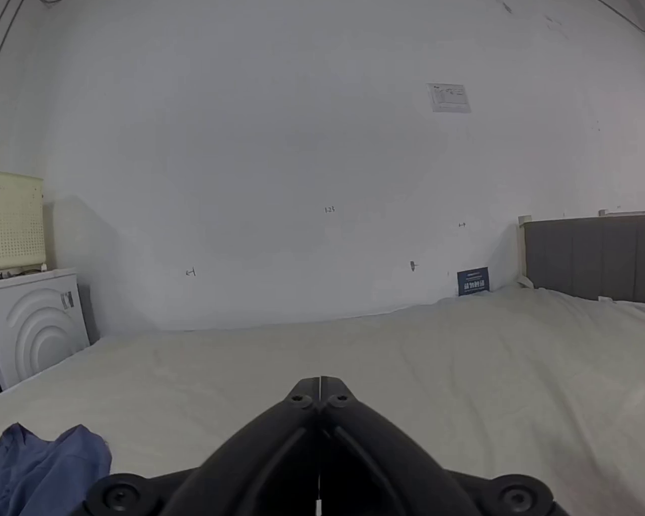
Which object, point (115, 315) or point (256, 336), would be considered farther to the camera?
point (115, 315)

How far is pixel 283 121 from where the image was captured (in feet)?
3.855

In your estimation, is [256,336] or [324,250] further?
[324,250]

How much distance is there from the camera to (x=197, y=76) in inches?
44.94

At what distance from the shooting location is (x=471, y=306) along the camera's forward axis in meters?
1.041

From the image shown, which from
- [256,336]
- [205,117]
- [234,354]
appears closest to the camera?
[234,354]

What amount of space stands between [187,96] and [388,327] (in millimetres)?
1363

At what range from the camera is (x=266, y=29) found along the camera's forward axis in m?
1.138

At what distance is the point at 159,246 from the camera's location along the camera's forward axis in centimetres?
118.3

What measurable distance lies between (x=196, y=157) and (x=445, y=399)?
1.285m

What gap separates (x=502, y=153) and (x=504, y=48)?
0.739 metres

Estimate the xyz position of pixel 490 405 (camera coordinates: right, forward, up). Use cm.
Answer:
(31.1, 42.6, -27.1)

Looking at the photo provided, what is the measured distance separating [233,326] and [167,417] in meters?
0.745

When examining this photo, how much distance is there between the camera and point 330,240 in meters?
1.211

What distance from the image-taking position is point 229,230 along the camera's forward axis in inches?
46.96

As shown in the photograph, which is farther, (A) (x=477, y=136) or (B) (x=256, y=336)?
(A) (x=477, y=136)

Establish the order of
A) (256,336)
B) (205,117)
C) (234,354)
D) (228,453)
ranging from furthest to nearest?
1. (205,117)
2. (256,336)
3. (234,354)
4. (228,453)

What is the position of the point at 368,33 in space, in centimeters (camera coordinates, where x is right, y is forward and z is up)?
(23.8, 115.6, 113.7)

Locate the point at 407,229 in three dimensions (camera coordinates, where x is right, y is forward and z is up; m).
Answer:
(0.375, 1.223, 0.124)

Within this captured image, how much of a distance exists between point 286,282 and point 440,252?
2.312 ft

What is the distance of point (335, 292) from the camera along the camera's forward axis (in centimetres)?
122.2

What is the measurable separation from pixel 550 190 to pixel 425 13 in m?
1.213

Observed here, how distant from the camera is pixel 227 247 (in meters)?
1.196
